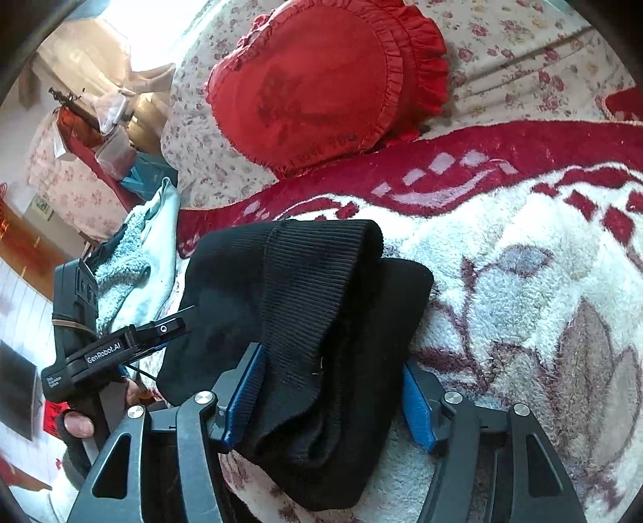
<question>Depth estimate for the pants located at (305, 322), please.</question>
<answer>105 mm</answer>
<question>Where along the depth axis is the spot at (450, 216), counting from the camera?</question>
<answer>139 mm</answer>
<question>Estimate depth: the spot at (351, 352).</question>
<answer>101 mm</answer>
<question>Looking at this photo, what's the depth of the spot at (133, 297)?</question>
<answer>451 mm</answer>
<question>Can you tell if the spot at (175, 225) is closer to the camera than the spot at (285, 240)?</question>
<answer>No</answer>
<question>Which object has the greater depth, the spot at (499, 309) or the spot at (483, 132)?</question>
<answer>The spot at (483, 132)</answer>
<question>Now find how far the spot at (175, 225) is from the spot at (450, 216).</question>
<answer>612 mm</answer>
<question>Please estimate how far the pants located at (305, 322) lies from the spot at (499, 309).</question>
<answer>91 mm</answer>
